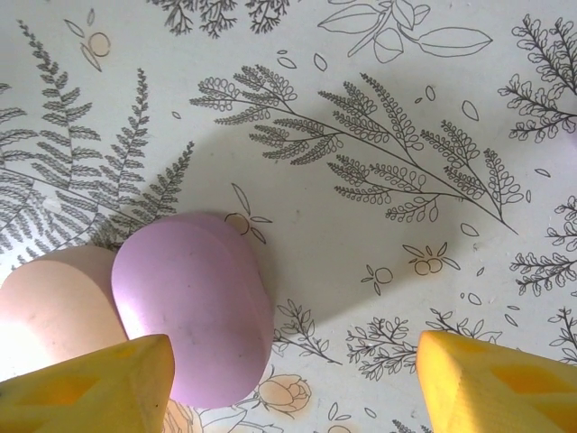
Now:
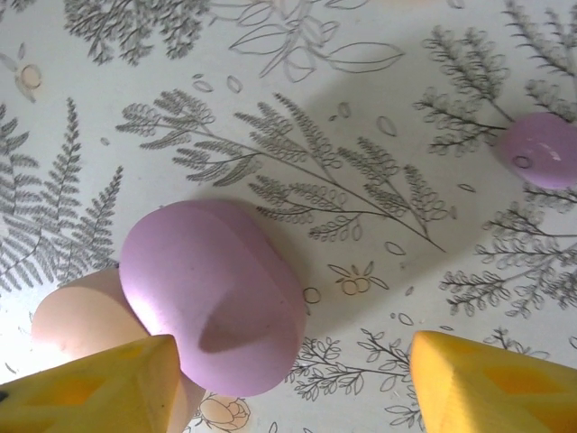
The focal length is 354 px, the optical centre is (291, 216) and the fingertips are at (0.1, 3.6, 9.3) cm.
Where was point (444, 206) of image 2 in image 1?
[519, 189]
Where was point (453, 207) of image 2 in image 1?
[529, 191]
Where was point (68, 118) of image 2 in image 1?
[138, 89]
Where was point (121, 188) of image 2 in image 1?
[190, 165]
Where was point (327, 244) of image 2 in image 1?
[403, 225]
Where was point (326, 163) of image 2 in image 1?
[408, 145]
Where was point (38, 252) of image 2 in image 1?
[93, 229]
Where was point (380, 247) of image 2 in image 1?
[455, 228]
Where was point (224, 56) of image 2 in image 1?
[311, 33]
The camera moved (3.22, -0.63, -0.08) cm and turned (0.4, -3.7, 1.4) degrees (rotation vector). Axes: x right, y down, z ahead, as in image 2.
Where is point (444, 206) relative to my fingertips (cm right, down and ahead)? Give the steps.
Match in image 1: (519, 189)
Lens distortion: small
Corrected for the turn = (519, 189) rotated by (-0.4, 3.7, -1.4) degrees = (552, 184)
Disparity in x = 552 - 444 = 108 px
Pixels from centre = 552 - 291 = 261 px
Depth = (focal length · move right - pixels from centre · move ahead) / disparity = (354 · 3.22 - 261 · (-0.08)) / 108 = (1139.88 - (-20.88)) / 108 = 1160.76 / 108 = 10.7 cm
Right of the camera = (x - centre x) · depth / focal length = (444 - 291) · 10.7 / 354 = 4.6 cm
Down from the camera = (y - centre y) · depth / focal length = (206 - 216) · 10.7 / 354 = -0.3 cm
From the fingertips = (right, down, depth) - fingertips = (4.6, -0.3, 10.7) - (0.1, 3.6, 9.3) = (4.5, -3.9, 1.4) cm
Would the fingertips close on that exact spot? no
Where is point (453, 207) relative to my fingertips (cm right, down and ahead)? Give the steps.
Match in image 1: (529, 191)
Lens distortion: small
Corrected for the turn = (529, 191) rotated by (-0.4, 3.7, -1.4) degrees = (563, 186)
Disparity in x = 563 - 453 = 110 px
Pixels from centre = 563 - 291 = 272 px
Depth = (focal length · move right - pixels from centre · move ahead) / disparity = (354 · 3.22 - 272 · (-0.08)) / 110 = (1139.88 - (-21.76)) / 110 = 1161.64 / 110 = 10.6 cm
Right of the camera = (x - centre x) · depth / focal length = (453 - 291) · 10.6 / 354 = 4.9 cm
Down from the camera = (y - centre y) · depth / focal length = (207 - 216) · 10.6 / 354 = -0.3 cm
From the fingertips = (right, down, depth) - fingertips = (4.9, -0.3, 10.6) - (0.1, 3.6, 9.3) = (4.8, -3.9, 1.3) cm
Would the fingertips close on that exact spot? no
